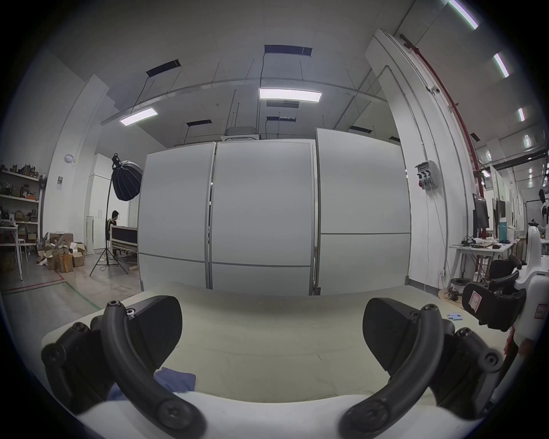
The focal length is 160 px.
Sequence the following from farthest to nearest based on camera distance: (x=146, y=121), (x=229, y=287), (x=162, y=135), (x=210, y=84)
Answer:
(x=162, y=135) > (x=146, y=121) > (x=210, y=84) > (x=229, y=287)

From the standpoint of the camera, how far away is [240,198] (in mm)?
1479

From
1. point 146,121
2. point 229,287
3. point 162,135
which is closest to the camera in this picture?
point 229,287

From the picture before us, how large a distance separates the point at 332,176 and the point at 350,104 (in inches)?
218.96

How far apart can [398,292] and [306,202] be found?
110.7 cm

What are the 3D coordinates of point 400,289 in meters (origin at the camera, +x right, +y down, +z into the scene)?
(0.993, 0.549, 0.951)

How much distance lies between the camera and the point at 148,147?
20.041ft

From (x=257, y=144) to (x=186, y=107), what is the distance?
5.90 metres

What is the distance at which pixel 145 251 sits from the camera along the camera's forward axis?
1432mm

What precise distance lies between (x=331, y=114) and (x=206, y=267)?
7101 mm

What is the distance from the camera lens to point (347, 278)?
1.42 m

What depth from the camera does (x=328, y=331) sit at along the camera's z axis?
23.53 inches

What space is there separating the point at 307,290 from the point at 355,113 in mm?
6050

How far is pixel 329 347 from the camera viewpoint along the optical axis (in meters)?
0.49

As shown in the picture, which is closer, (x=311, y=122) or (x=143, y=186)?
(x=143, y=186)

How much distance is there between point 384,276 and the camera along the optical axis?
1.43 meters

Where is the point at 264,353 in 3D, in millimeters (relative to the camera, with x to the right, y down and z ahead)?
(-37, 492, 469)

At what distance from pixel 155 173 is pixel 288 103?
5683 millimetres

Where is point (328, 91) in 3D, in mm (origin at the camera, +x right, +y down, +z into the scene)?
(1880, -4479, 4297)

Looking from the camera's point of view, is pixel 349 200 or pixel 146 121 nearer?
pixel 349 200

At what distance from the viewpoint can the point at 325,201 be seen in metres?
1.46

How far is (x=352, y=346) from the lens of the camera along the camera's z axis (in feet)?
1.53

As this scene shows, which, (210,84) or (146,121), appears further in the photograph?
(146,121)
